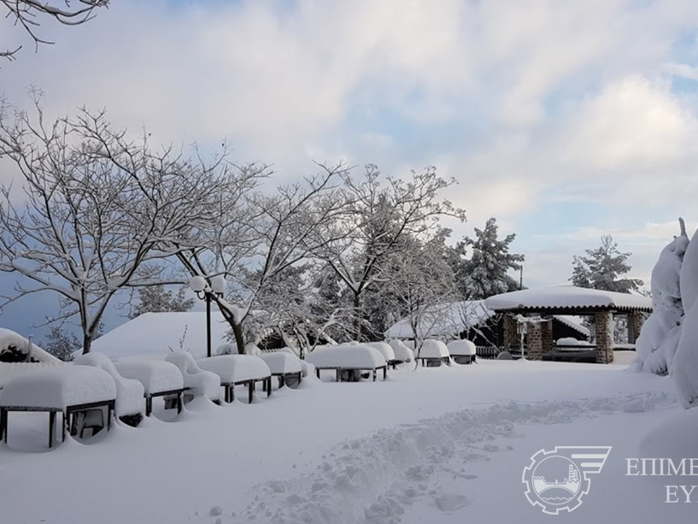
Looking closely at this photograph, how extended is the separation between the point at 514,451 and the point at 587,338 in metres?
38.2

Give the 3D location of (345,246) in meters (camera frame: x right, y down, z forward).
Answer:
(-0.14, -0.66, 23.83)

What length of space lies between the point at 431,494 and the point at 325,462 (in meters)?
1.10

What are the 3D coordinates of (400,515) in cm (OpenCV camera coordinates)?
(39, 194, 426)

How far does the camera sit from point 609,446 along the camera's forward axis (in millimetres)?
6099

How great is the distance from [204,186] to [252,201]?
436 centimetres

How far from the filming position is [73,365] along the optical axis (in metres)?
7.32

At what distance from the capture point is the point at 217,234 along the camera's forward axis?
18.1m

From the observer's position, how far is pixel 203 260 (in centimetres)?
2010

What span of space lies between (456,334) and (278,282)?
1315 centimetres

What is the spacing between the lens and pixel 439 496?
15.3 feet

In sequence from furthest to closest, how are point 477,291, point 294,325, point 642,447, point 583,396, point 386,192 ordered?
point 477,291 > point 386,192 > point 294,325 > point 583,396 > point 642,447

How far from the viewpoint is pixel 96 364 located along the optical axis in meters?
8.14

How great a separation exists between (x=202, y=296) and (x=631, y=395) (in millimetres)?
9902

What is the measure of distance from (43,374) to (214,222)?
33.2 ft

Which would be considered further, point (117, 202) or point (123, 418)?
point (117, 202)

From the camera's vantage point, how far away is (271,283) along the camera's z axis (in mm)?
18607

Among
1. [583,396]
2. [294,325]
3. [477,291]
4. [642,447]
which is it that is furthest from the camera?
[477,291]

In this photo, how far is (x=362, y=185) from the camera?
26.6 meters

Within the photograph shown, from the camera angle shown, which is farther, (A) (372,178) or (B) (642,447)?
(A) (372,178)

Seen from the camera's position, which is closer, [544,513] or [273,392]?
[544,513]

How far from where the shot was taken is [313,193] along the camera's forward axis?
1935 centimetres

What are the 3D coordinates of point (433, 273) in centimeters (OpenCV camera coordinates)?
(414, 58, 2719)
